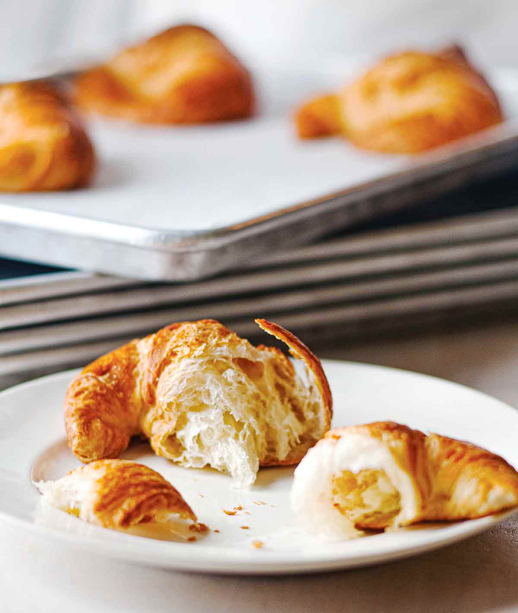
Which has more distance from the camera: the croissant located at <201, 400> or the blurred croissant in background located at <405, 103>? I think the blurred croissant in background.
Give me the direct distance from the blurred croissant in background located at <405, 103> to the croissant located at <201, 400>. approx 34.7 cm
